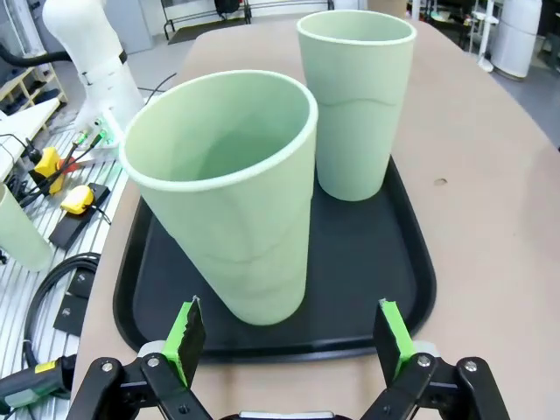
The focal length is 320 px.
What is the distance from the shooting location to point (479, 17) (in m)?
1.965

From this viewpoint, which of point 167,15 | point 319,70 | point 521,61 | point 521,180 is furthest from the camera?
point 167,15

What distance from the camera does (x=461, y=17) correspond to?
2082 millimetres

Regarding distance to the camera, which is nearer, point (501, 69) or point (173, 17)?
point (501, 69)

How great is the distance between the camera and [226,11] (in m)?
3.078

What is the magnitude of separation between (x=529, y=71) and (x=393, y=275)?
12.258ft

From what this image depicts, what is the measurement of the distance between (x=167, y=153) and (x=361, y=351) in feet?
0.572

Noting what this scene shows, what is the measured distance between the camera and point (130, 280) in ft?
0.841

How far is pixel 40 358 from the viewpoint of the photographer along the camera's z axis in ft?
1.161

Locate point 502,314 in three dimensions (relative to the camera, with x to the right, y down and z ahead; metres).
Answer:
(0.181, 0.080, 0.206)

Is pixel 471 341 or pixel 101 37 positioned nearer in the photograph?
pixel 471 341

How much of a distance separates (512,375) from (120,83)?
76.3 centimetres

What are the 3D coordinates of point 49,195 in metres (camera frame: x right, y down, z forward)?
(-0.523, -0.047, 0.577)

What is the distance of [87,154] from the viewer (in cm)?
61.1

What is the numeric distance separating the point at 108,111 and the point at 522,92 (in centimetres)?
308.9

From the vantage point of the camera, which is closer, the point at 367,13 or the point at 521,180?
the point at 367,13

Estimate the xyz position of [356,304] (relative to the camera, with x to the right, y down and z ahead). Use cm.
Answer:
(5.7, 6.7, 23.1)

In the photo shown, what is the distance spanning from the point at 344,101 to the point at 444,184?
164 mm

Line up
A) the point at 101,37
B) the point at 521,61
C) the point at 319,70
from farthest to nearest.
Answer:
the point at 521,61 > the point at 101,37 > the point at 319,70

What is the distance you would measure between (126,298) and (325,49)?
9.75 inches

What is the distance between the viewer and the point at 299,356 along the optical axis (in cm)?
20.0

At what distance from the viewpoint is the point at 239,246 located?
13.4 centimetres

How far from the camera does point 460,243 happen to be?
25.4 centimetres
